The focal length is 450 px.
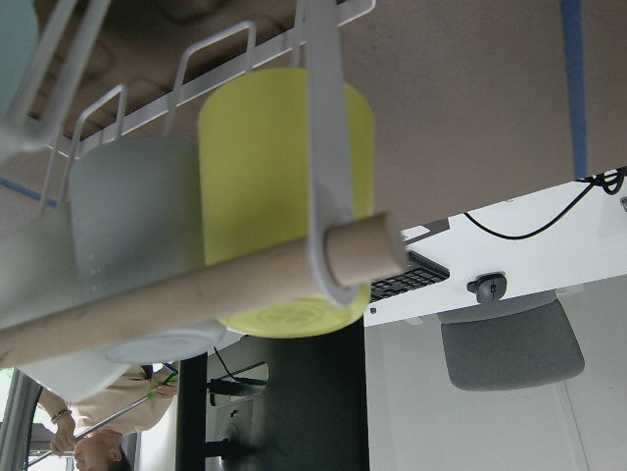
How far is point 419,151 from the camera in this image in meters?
0.348

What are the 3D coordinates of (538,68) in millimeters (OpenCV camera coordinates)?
(138, -102, 278)

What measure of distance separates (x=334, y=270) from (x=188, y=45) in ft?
0.662

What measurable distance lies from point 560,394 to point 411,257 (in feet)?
5.306

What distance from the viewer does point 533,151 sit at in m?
0.357

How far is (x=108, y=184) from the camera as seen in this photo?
187mm

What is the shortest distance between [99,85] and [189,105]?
52 mm

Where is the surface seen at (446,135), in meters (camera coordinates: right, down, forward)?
(0.097, -0.072, 0.333)

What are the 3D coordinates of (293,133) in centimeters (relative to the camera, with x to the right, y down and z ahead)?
(-0.7, -3.2, 14.6)

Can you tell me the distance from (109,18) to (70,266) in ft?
0.415

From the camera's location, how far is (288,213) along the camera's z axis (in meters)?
0.140

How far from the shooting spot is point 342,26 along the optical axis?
24.4 centimetres

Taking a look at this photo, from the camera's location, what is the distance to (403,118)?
0.313m

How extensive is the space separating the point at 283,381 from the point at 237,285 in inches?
20.19

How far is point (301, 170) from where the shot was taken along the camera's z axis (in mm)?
143

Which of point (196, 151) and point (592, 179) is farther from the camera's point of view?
point (592, 179)

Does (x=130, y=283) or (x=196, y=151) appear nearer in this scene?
(x=130, y=283)

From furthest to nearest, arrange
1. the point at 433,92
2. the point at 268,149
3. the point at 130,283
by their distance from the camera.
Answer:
the point at 433,92 → the point at 130,283 → the point at 268,149

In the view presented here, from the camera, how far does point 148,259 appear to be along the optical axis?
0.579 ft

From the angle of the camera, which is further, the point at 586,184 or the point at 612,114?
the point at 586,184

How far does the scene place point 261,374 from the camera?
0.633 meters

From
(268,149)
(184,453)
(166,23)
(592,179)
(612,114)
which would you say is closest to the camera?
(268,149)

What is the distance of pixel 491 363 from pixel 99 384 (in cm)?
162.6
